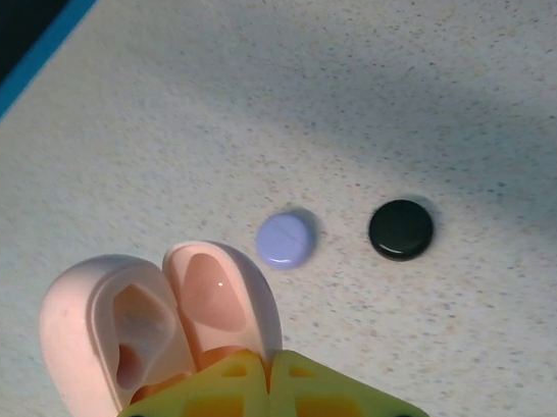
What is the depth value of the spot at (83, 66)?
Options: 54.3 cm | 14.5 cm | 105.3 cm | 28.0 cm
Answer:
54.3 cm
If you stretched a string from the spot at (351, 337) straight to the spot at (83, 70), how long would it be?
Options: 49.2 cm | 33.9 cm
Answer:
49.2 cm
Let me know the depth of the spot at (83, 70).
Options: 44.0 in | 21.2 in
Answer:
21.2 in
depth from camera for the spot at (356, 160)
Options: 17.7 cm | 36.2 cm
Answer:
36.2 cm
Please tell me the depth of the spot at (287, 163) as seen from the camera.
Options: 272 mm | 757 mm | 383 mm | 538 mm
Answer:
383 mm
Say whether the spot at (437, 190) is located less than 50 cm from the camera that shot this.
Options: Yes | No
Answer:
Yes
